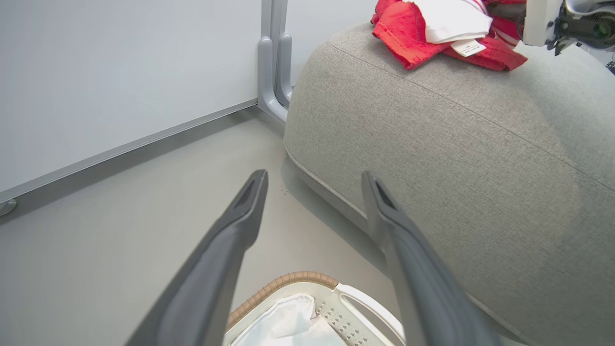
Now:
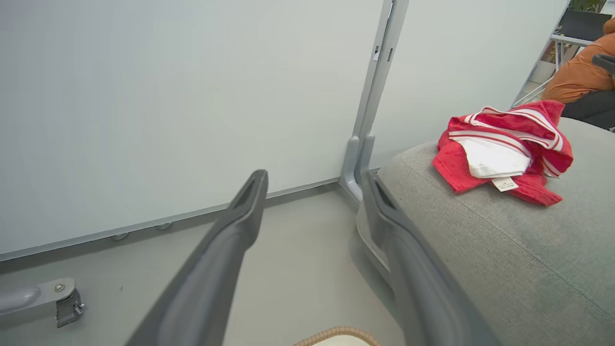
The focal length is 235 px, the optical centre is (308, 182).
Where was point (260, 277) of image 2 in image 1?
[175, 239]
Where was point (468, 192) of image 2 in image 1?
[421, 67]
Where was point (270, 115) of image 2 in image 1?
out of view
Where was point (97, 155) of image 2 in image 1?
out of view
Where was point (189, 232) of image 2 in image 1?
[54, 207]
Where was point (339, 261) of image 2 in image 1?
[274, 197]
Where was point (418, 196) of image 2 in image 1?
[358, 85]
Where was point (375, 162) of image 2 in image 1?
[298, 75]
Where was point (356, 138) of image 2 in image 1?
[268, 40]
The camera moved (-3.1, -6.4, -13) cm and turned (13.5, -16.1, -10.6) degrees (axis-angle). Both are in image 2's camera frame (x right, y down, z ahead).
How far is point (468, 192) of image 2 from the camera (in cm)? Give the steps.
Match in image 1: (421, 67)
Lens distortion: small
Without the rotation = (421, 67) rotated by (-13.5, 16.1, 10.6) degrees = (521, 145)
Disparity in x = 521 − 468 = 53 px
Pixels from centre = 521 − 308 = 213 px
Depth = (focal length × move right − pixels from centre × move ahead) / disparity = (235 × (-3.1) − 213 × (-13)) / 53 = (-728.5 − (-2769)) / 53 = 2040.5 / 53 = 38.5 cm
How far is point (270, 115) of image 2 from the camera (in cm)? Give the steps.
Match in image 1: out of view, so can't triangulate
Depth ≈ 58.5 cm
